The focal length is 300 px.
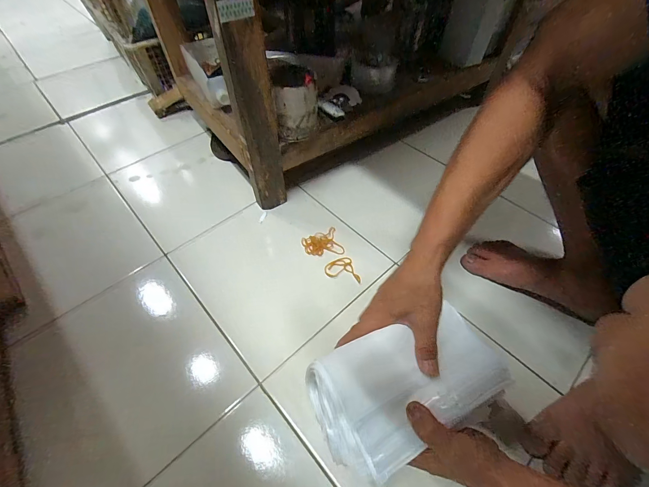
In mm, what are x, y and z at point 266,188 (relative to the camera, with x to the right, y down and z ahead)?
(-112, -105, 580)

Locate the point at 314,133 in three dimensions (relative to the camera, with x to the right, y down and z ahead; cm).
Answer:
(-1.7, -19.7, 54.2)

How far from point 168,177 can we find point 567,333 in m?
0.83

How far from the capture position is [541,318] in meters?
0.50

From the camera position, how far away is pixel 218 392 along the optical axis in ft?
1.54

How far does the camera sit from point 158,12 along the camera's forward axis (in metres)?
0.67

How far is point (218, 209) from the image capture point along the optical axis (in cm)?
76.0

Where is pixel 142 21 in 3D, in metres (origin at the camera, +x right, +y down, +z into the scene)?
(-0.457, -0.556, 0.759)

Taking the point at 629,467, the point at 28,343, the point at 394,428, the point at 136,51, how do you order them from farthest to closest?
the point at 136,51
the point at 28,343
the point at 629,467
the point at 394,428

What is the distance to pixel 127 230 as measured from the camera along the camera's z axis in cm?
67.5

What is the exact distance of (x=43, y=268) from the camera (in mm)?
566

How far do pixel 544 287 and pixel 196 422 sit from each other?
57.8 cm

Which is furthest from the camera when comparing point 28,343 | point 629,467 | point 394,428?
point 28,343

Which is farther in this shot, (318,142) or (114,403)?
(318,142)

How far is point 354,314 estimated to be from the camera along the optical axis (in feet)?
1.63

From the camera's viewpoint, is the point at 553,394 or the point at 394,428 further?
the point at 553,394

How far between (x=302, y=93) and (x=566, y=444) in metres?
0.59

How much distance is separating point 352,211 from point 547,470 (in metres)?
0.48

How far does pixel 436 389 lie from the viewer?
0.31 m

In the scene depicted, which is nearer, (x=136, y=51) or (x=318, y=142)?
(x=318, y=142)

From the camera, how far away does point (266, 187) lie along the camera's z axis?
0.58 metres

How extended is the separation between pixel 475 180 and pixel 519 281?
11.20 inches

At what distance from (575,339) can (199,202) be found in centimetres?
78.7
